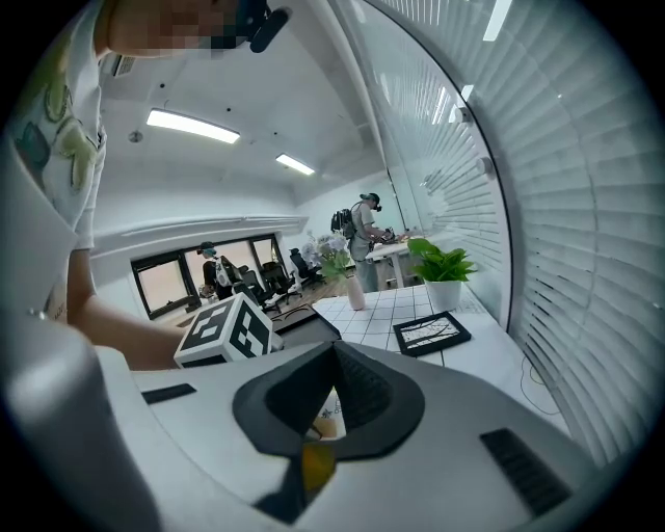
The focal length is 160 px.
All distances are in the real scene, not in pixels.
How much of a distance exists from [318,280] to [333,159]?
3.45m

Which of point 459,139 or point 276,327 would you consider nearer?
point 459,139

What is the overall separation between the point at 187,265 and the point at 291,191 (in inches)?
139.92

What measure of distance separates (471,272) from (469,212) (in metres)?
0.18

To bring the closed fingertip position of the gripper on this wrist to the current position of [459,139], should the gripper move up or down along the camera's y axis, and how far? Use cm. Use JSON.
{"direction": "up", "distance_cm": 35.0}

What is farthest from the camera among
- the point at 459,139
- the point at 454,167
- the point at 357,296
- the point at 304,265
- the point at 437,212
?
the point at 304,265

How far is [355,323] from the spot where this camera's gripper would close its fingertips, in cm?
40.4

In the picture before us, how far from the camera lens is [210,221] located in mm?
2214

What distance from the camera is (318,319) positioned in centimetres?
44.3

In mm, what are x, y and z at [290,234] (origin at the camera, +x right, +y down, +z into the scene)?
(-1309, -917, 4584)

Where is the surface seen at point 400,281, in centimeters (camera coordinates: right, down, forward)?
(77.1, 18.9, 173.7)

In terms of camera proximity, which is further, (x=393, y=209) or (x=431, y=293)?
(x=393, y=209)

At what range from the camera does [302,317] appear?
1.518 ft

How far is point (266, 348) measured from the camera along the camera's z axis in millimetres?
144

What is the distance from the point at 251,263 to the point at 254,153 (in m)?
2.48

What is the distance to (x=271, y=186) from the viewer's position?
12.686ft

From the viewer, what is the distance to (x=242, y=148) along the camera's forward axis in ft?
7.66

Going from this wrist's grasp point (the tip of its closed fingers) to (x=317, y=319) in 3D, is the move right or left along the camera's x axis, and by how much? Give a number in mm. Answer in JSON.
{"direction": "left", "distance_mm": 42}

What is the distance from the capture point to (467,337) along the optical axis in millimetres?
251

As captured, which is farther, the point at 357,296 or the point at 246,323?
the point at 357,296

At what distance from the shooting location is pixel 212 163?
2.28 m

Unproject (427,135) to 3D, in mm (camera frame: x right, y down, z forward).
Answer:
(344, -475, 430)

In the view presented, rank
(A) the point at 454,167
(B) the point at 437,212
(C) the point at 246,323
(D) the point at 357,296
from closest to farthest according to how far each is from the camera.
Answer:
(C) the point at 246,323 → (A) the point at 454,167 → (D) the point at 357,296 → (B) the point at 437,212

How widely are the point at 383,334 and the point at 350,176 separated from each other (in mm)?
4362

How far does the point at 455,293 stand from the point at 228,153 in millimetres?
3705

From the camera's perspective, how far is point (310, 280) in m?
4.38

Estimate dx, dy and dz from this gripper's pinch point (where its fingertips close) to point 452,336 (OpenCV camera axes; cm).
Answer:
(26.0, 9.9, 16.5)
